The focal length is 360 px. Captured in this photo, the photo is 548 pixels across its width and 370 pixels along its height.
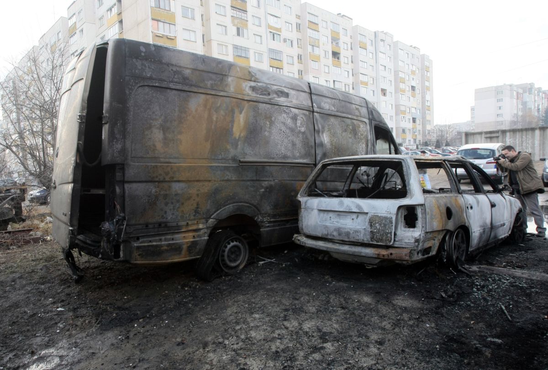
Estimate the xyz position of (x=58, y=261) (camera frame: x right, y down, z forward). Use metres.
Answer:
(-3.39, 1.21, 5.60)

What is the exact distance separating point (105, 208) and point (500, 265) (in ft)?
16.7

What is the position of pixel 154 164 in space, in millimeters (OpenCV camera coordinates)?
(-1295, -225, 3869)

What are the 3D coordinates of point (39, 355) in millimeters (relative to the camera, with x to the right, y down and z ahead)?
(-1915, 1399, 2918)

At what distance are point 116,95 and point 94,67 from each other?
0.73 metres

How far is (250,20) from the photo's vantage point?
39.3m

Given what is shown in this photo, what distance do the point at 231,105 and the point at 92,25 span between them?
135 ft

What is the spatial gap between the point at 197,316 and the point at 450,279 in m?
2.97

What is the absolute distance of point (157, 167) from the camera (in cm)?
388

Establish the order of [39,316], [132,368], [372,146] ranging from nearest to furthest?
[132,368] < [39,316] < [372,146]

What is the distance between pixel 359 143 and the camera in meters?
6.68

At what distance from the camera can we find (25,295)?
14.0 ft

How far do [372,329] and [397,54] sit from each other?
73.1 m

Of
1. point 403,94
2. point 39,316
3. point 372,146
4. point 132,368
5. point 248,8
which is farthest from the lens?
point 403,94

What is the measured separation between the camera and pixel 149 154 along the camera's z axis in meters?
3.85

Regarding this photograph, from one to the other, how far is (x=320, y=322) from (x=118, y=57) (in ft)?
11.0

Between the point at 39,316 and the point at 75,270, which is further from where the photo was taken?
the point at 75,270

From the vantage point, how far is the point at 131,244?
12.2 feet

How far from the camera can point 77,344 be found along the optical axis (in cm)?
307

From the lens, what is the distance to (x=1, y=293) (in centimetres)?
436

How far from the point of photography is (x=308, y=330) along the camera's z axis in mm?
3146

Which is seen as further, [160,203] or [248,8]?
[248,8]

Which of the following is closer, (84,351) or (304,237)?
(84,351)
